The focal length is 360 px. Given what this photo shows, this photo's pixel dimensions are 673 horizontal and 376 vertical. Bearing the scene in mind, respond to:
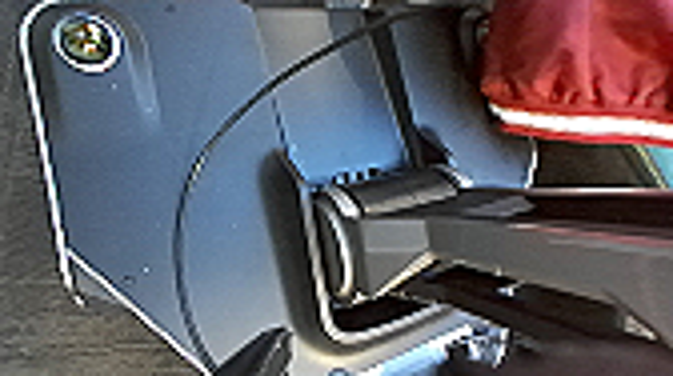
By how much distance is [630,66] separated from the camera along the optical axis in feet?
1.334

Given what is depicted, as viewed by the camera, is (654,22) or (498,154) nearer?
(654,22)

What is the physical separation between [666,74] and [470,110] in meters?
0.208

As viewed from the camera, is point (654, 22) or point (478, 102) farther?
point (478, 102)

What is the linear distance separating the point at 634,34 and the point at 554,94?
0.309ft

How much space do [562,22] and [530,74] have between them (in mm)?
61

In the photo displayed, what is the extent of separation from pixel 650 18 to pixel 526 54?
0.404ft

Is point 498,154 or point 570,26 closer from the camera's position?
point 570,26

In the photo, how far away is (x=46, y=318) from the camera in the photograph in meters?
0.566

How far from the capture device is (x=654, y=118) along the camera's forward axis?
0.424 m

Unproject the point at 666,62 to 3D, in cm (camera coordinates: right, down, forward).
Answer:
(37.1, -15.1, 39.5)

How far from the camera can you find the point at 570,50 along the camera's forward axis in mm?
392

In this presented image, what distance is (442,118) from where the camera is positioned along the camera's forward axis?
479mm

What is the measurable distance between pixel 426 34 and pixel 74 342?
714 millimetres

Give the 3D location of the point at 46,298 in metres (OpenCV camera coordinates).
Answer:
(-0.453, 0.159, 0.566)

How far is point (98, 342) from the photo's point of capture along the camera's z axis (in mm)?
595

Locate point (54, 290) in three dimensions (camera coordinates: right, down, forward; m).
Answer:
(-0.443, 0.147, 0.569)

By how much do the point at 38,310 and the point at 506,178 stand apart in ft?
2.445

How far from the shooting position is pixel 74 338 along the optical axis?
0.582 meters

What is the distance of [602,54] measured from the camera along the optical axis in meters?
0.404

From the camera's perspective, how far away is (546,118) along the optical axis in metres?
0.460
